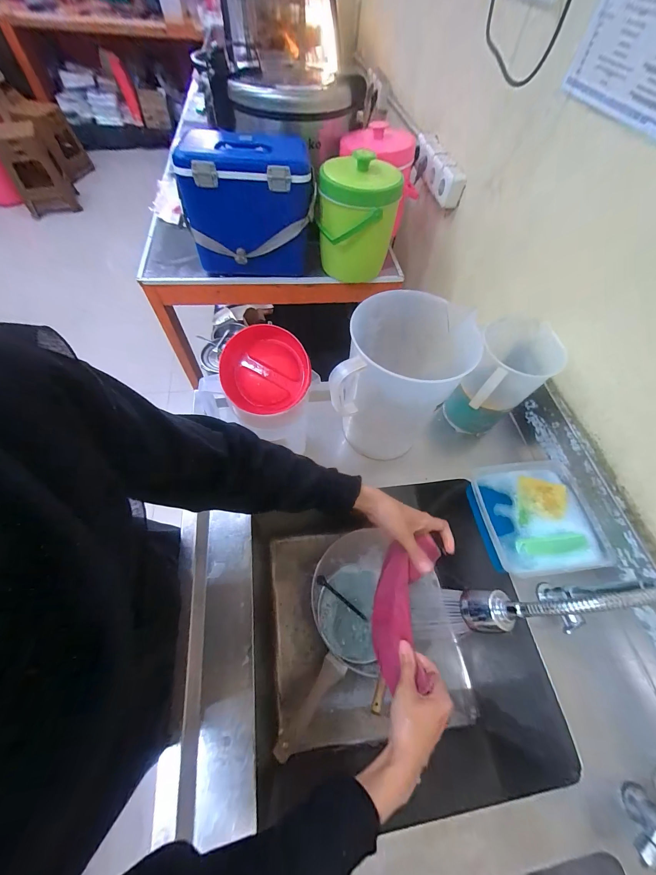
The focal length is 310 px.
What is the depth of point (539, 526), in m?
0.56
